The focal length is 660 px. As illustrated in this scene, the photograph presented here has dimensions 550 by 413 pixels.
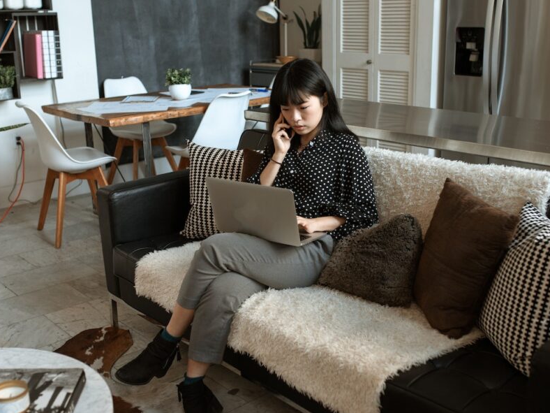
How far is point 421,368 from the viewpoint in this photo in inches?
62.1

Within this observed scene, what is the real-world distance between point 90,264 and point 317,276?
5.86ft

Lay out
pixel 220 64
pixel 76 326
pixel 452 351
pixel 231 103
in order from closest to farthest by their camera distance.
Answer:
pixel 452 351, pixel 76 326, pixel 231 103, pixel 220 64

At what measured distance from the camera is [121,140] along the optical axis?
14.8ft

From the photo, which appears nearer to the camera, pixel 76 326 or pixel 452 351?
pixel 452 351

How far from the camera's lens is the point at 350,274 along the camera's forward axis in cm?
200

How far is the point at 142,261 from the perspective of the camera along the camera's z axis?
7.74 ft

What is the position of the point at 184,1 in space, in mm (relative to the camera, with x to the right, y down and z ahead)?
(-715, -1623, 5199)

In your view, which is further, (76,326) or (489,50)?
(489,50)

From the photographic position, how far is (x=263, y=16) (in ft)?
16.8

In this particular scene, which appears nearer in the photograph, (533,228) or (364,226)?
(533,228)

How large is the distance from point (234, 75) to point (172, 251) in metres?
3.49

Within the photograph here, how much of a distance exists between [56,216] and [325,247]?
8.10 feet

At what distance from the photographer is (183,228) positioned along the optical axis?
267cm

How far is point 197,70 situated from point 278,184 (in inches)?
132

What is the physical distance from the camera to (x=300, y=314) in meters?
1.86

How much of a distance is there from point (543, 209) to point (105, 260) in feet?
5.37

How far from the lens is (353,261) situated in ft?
6.57

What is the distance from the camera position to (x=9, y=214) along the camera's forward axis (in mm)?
4394

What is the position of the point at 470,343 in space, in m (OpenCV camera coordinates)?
(0.50, 0.35, 1.71)

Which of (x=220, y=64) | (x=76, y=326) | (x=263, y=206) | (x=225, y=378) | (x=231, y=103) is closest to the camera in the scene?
(x=263, y=206)

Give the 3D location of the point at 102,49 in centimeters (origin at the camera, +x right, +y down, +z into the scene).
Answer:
(-127, -115, 480)

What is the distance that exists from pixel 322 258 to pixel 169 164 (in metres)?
3.33
